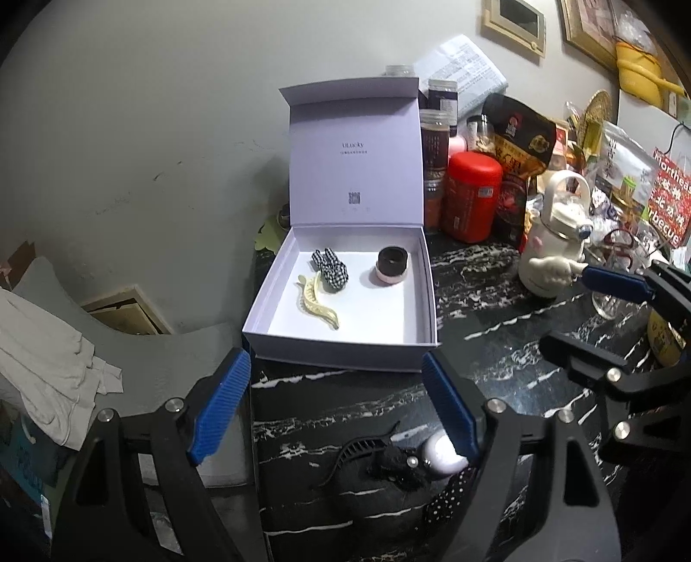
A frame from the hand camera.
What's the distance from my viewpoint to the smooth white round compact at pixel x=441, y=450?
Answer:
19.3 cm
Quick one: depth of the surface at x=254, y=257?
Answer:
66.3 cm
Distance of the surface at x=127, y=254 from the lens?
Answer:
57.3 cm
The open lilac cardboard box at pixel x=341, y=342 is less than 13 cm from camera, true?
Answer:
No
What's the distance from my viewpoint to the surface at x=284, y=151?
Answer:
50.7 cm
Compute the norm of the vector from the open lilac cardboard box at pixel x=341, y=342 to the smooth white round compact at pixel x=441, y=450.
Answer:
15.2 cm
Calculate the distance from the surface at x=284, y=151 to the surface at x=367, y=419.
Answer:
50.7 cm
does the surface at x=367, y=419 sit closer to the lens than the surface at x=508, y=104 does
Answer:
Yes
